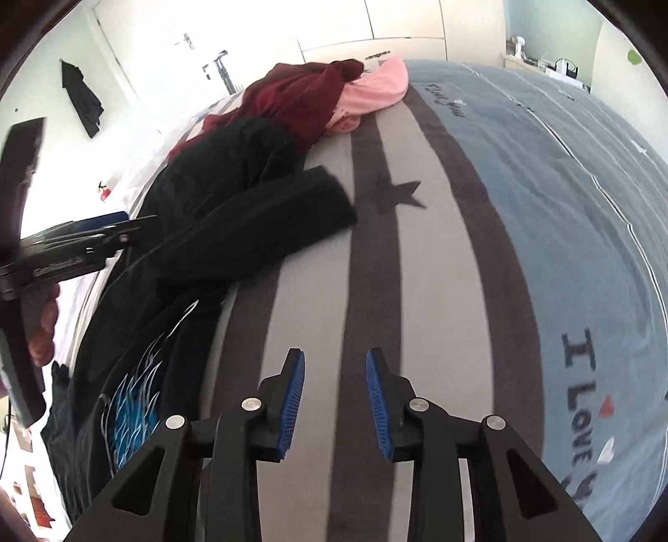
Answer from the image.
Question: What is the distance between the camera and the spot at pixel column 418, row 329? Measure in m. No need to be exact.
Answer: 0.17 m.

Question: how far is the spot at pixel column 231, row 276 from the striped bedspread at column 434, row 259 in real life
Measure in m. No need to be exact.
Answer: 0.18 m.

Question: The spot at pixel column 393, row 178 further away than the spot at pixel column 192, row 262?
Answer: Yes.

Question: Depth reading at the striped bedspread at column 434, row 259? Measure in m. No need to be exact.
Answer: 0.20 m.

